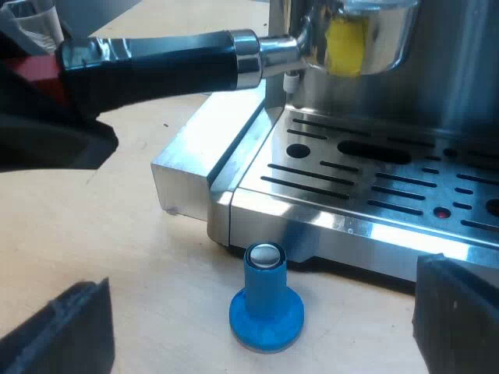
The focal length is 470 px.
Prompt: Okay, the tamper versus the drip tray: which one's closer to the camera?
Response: tamper

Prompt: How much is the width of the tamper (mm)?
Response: 46

